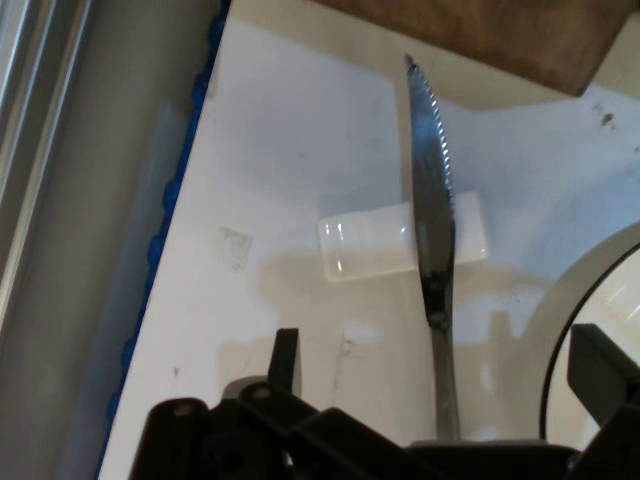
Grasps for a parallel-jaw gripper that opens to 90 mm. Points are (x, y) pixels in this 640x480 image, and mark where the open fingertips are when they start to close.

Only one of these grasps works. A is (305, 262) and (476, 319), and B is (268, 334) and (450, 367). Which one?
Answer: A

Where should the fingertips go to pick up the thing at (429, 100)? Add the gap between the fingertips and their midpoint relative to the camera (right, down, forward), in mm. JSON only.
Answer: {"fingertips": [[312, 236], [503, 244]], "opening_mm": 87, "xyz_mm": [38, 0, 277]}

